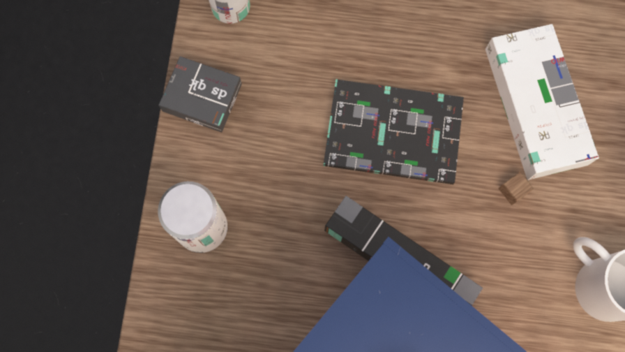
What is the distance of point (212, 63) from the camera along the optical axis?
3.261 feet

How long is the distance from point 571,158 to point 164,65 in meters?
1.103

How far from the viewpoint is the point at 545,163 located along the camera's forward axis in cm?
92.4

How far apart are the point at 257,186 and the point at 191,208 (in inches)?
5.81

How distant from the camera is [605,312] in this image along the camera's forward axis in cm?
87.0

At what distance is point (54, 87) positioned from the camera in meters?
1.744

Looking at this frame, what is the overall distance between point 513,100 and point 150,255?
0.503 metres

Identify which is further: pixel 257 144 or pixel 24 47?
pixel 24 47

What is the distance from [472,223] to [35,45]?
1.255 m

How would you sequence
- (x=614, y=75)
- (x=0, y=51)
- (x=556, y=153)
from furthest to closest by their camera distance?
(x=0, y=51)
(x=614, y=75)
(x=556, y=153)

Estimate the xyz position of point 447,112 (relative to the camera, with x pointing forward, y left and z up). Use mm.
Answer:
(967, -177, 83)

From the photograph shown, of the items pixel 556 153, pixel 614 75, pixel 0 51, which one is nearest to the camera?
pixel 556 153

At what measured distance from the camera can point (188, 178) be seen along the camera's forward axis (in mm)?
957

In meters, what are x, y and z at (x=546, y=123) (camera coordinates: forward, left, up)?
(0.936, -0.297, 0.066)

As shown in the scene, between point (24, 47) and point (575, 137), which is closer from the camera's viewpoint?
point (575, 137)

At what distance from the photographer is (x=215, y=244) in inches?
35.87

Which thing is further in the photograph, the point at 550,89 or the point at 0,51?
the point at 0,51

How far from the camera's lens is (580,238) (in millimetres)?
879

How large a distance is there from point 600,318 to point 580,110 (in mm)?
261

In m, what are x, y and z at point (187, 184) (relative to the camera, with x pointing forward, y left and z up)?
(0.830, 0.140, -0.010)

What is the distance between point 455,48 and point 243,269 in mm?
411

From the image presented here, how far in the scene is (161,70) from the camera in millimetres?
1756

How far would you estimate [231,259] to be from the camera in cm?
93.2
